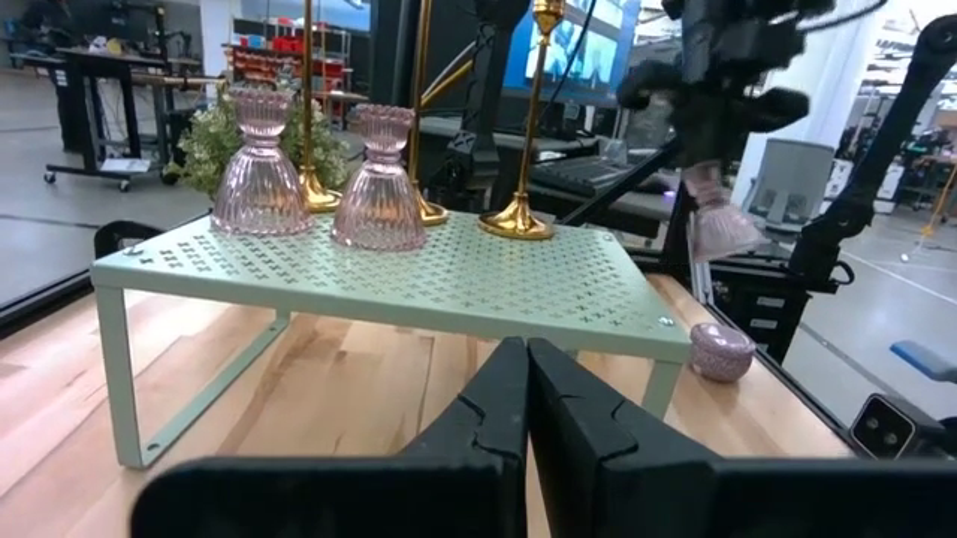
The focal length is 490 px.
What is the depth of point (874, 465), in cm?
3.5
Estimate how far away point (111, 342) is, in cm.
26.6
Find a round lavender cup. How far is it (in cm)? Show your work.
Position in the image: (722, 345)
Edges: (712, 380), (726, 326)
Size in pixels = √((726 - 712)² + (380 - 326)²) = 56 px
Physical size ≈ 5.5 cm
Depth = focal length × physical size / size in pixels = 490 × 5.5 / 56 = 48.1 cm
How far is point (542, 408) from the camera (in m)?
0.085
